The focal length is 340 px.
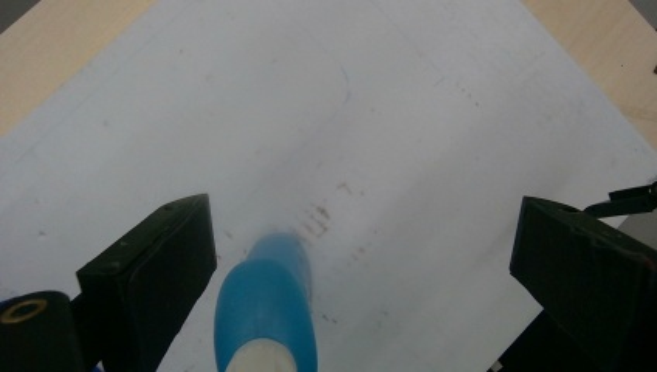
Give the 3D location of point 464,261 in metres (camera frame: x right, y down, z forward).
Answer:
(0.141, 0.078, 0.349)

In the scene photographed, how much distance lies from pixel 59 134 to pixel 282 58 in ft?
0.745

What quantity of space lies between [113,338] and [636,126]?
0.524 metres

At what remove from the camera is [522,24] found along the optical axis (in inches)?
14.20

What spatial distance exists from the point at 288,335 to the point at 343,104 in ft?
0.789

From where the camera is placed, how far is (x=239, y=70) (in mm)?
335

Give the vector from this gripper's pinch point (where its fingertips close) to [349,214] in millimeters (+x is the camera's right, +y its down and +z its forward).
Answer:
(11, 21, 227)

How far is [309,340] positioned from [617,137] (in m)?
0.403

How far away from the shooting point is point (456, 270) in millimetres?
348

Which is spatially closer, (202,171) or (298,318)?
(298,318)

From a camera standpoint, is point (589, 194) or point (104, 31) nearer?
point (104, 31)

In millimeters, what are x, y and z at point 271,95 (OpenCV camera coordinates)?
(-57, -91, 337)

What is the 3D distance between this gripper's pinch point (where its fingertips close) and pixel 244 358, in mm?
90

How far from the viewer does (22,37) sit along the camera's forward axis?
325mm

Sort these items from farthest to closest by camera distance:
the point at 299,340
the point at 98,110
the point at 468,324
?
the point at 468,324
the point at 98,110
the point at 299,340

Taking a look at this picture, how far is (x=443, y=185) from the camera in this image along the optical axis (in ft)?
1.145

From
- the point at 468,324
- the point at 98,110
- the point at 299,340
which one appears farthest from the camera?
the point at 468,324

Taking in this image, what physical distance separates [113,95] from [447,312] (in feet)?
1.303

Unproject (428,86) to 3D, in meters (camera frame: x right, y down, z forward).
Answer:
(0.104, -0.105, 0.350)

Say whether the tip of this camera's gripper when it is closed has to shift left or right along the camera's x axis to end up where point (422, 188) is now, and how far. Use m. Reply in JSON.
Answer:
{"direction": "right", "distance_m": 0.087}

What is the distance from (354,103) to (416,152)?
8.2 cm

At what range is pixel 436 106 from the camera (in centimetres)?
35.1

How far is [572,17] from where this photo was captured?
1.253ft

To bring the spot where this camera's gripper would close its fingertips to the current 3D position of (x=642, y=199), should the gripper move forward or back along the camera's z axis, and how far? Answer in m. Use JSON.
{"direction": "forward", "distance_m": 0.081}

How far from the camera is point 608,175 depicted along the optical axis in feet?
1.196

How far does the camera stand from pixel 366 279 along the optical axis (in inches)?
13.38

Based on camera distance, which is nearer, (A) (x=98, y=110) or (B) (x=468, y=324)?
(A) (x=98, y=110)
